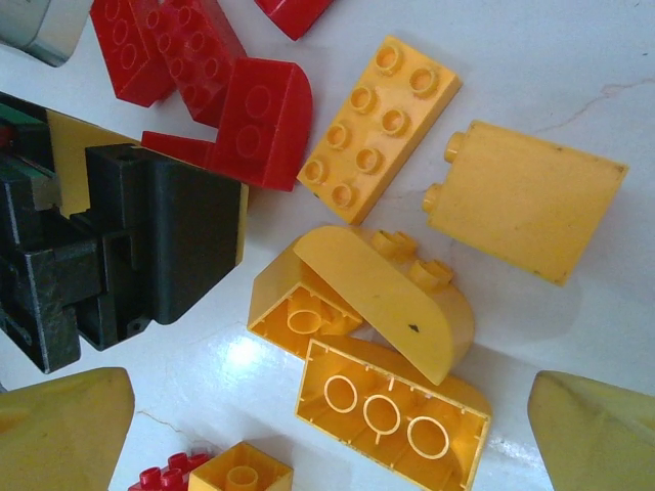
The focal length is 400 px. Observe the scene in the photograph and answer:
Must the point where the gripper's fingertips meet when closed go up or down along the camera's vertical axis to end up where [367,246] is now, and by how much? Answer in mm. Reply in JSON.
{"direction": "up", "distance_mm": 33}

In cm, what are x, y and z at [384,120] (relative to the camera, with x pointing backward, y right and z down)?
(-14.1, 2.1, -4.4)

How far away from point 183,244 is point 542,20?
0.449 feet

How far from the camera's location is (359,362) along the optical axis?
13.4 centimetres

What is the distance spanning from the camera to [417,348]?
116 mm

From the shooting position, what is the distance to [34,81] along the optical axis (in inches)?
11.79

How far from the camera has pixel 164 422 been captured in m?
0.225

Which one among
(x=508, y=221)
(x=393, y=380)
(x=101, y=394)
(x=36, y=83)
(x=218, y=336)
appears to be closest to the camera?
(x=101, y=394)

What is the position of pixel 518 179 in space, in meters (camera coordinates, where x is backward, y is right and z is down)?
(-0.102, 0.049, -0.017)

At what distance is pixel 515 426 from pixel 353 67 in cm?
14.4

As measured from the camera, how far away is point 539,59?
0.127 meters

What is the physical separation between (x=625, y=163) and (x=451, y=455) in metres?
0.103

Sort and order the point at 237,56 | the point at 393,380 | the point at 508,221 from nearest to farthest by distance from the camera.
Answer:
the point at 508,221 → the point at 393,380 → the point at 237,56

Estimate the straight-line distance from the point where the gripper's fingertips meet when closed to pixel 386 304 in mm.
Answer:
36

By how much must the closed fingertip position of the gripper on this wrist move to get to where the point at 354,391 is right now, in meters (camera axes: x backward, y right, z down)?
(-0.043, 0.009, 0.016)

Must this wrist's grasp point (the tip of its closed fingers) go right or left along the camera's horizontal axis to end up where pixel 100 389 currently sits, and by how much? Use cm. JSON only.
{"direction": "left", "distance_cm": 4.8}

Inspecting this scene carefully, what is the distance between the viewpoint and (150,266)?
134mm

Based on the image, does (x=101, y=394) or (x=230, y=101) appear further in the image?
(x=230, y=101)

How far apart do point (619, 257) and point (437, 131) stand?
0.070 metres

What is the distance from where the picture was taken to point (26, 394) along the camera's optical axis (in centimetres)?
7.6

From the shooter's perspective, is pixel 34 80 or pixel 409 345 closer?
pixel 409 345

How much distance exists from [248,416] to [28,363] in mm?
228

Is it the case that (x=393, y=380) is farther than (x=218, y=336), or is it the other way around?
(x=218, y=336)

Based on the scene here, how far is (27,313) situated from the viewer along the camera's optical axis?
4.70 inches

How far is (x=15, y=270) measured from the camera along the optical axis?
11.0 cm

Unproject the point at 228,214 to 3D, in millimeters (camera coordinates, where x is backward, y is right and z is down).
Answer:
(-149, -36, -12)

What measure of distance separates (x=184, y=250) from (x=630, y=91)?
14.5 cm
